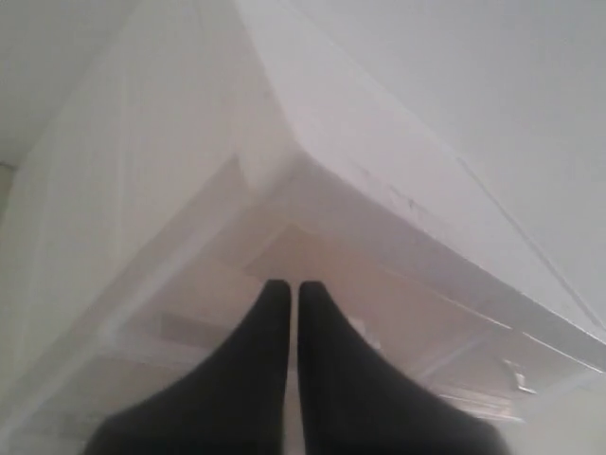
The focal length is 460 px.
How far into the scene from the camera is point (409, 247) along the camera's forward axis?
0.155 m

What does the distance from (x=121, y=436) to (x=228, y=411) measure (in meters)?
0.013

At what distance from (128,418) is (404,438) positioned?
0.032 metres

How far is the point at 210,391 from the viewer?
0.066 meters

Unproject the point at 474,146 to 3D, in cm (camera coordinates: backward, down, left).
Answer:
(-46.1, -5.9, -17.1)

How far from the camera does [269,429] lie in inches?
2.10

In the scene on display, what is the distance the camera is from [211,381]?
6.9 centimetres

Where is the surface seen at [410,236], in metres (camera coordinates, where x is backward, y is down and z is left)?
(-0.150, 0.010, -0.035)

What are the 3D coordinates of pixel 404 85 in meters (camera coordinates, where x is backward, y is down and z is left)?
(-0.403, -0.104, -0.089)

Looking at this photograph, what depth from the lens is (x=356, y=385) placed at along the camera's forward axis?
0.069 meters

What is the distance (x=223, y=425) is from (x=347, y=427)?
0.047ft

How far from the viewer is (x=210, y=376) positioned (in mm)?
71

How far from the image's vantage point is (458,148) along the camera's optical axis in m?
0.458

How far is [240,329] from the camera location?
0.087 m

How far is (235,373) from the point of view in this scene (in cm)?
7.2
